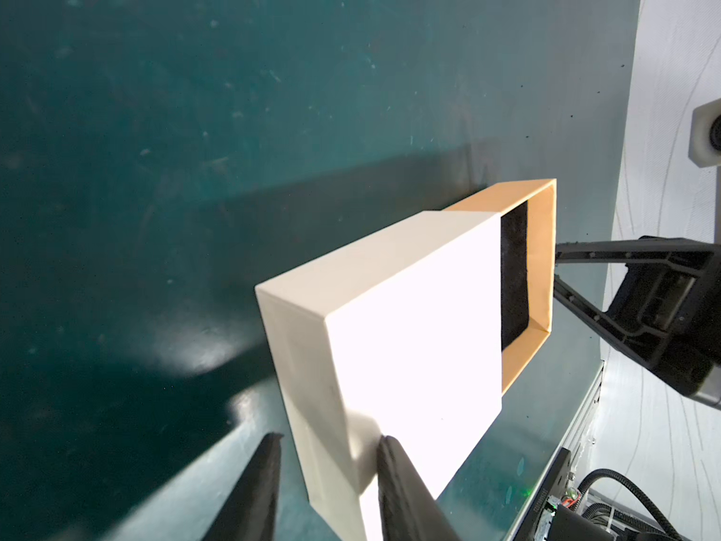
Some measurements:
The box seen at (380,320) lies to the gripper's right.
In this image, the depth of the box seen at (380,320) is roughly eighty-five millimetres.
In the wrist camera image, pointing straight at the box seen at (380,320) requires the gripper to move up.
